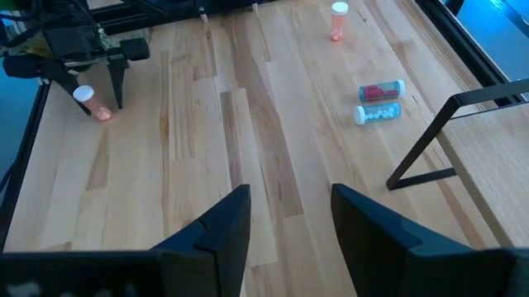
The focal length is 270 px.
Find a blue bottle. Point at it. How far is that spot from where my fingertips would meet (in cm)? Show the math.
Where the fingertips would meet: at (296, 194), depth ~ 10.9 cm
Blue bottle: at (384, 111), depth ~ 39.6 cm
Forward = object depth - fingertip depth = 39.6 - 10.9 = 28.7 cm
Right of the fingertips ~ 15.9 cm
Down from the fingertips ~ -7.3 cm
Straight-line distance = sqrt(forward**2 + right**2 + down**2) = sqrt(28.7**2 + 15.9**2 + (-7.3)**2) = 33.6 cm
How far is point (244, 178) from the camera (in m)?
0.375
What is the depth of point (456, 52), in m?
0.451
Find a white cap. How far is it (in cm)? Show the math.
Pixel: (83, 93)
Edges: (74, 98), (91, 89)
Size in the image = sqrt((91 - 74)**2 + (98 - 89)**2) = 19 px
True size ~ 2.8 cm
Distance from the camera = focal length * true size / size in the image = 270 * 2.8 / 19 = 39.8 cm
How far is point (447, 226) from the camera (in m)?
0.324
